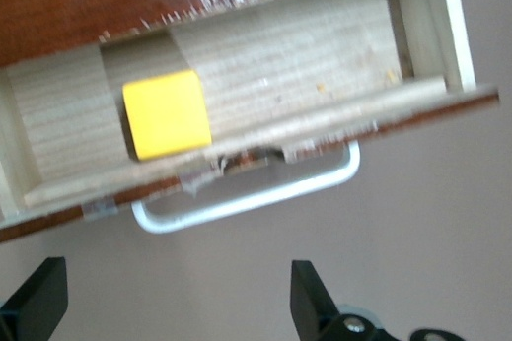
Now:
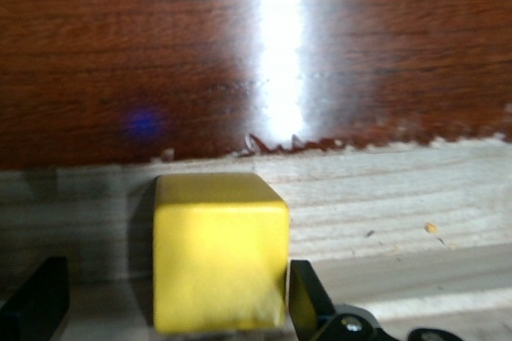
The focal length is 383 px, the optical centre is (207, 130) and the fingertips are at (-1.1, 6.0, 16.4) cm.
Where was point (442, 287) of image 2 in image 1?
[319, 112]
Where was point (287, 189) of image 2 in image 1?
[215, 80]
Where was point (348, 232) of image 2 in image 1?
[264, 100]
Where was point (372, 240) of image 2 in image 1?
[282, 104]
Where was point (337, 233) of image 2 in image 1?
[257, 102]
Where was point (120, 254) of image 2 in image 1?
[119, 139]
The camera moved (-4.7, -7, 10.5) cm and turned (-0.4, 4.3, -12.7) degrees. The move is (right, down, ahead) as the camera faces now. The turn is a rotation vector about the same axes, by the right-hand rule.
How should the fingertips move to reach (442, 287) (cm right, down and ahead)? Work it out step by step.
Match in image 1: (319, 112)
Lens distortion: small
Without the rotation = (319, 112) rotated by (0.4, -4.3, 12.7) degrees = (290, 131)
Disparity in y = 131 − 287 = -156 px
Pixels from centre = 131 − 130 = 1 px
Depth = (focal length × move down − pixels from centre × move ahead) ÷ disparity = (383 × (-7) − 1 × 10.5) ÷ (-156) = (-2681 − 10.5) ÷ (-156) = -2691.5 ÷ (-156) = 17.3 cm
Right of the camera ≈ 10.8 cm
Down from the camera ≈ 7.1 cm
Offset = (right, down, depth) − fingertips = (10.8, 7.1, 17.3) − (-1.1, 6.0, 16.4) = (11.9, 1.1, 0.9) cm
Would closing now pinch that exact spot? no
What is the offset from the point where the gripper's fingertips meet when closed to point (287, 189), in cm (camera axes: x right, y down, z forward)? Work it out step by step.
Match in image 1: (215, 80)
Lens distortion: small
Without the rotation = (215, 80) rotated by (0.4, -4.3, 12.7) degrees = (198, 77)
Disparity in y = 77 − 189 = -112 px
Pixels from centre = 77 − 130 = -53 px
Depth = (focal length × move down − pixels from centre × move ahead) ÷ disparity = (383 × (-7) − (-53) × 10.5) ÷ (-112) = (-2681 − (-556.5)) ÷ (-112) = -2124.5 ÷ (-112) = 19.0 cm
Right of the camera = (x − centre x) × depth ÷ focal length = (287 − 207) × 19.0 ÷ 383 = 4.0 cm
Down from the camera = (y − centre y) × depth ÷ focal length = (189 − 130) × 19.0 ÷ 383 = 2.9 cm
Offset = (right, down, depth) − fingertips = (4.0, 2.9, 19.0) − (-1.1, 6.0, 16.4) = (5.1, -3.1, 2.6) cm
Would closing now pinch that exact spot? no
